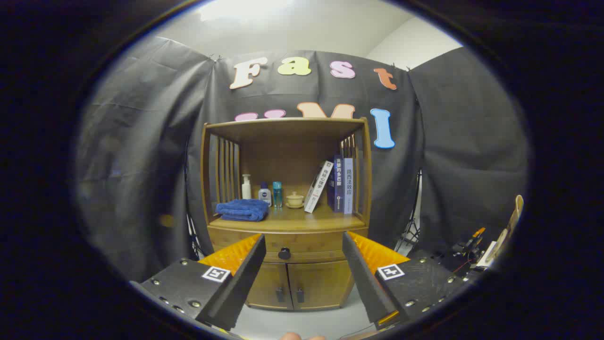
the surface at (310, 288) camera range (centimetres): 44.8
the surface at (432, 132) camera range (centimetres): 83.5
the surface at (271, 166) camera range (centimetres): 79.9
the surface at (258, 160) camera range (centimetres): 79.5
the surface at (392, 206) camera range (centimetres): 92.3
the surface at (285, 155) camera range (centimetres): 80.0
